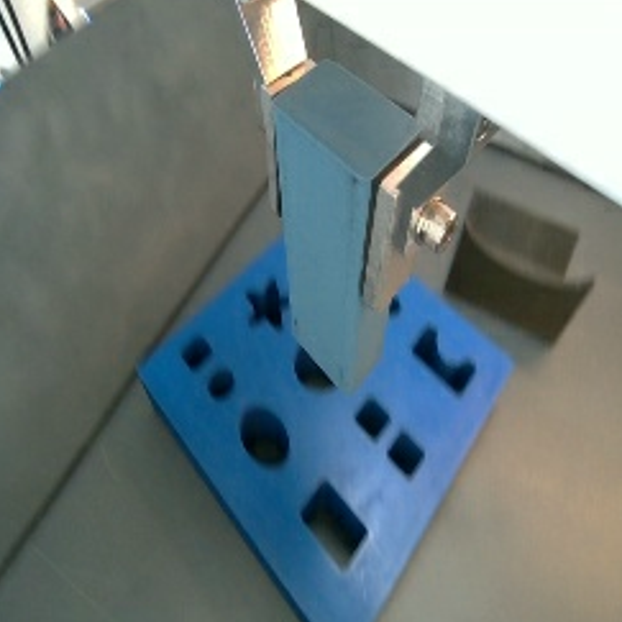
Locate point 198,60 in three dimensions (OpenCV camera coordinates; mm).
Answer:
(-128, -214, 455)

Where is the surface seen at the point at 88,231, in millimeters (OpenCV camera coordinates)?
(-202, -54, 361)

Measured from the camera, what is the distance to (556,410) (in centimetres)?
37.8

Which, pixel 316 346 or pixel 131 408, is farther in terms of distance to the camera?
pixel 131 408

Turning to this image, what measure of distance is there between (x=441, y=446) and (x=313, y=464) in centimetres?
9.9

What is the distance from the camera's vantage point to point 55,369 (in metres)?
0.33

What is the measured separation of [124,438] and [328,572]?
0.676ft

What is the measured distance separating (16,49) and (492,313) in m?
0.56

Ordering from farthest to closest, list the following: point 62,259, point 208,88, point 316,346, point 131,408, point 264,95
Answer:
point 208,88
point 131,408
point 62,259
point 316,346
point 264,95

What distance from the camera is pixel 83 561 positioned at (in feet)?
1.01

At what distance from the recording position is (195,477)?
1.116 ft

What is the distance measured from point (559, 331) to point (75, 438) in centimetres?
46.1

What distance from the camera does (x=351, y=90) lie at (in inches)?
4.94

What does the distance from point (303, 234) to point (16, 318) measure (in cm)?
29.0

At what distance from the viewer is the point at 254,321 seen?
369 millimetres

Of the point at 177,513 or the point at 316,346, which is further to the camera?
the point at 177,513

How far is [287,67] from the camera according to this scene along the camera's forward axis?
0.13m

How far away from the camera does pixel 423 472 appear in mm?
296

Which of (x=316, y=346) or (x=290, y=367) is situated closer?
(x=316, y=346)

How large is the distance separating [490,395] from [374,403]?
0.10 metres

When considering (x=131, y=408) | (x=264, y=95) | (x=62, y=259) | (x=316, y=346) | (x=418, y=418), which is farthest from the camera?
(x=131, y=408)

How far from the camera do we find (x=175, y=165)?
1.403 ft

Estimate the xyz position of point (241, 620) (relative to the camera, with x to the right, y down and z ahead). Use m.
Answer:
(-0.051, 0.171, 0.290)
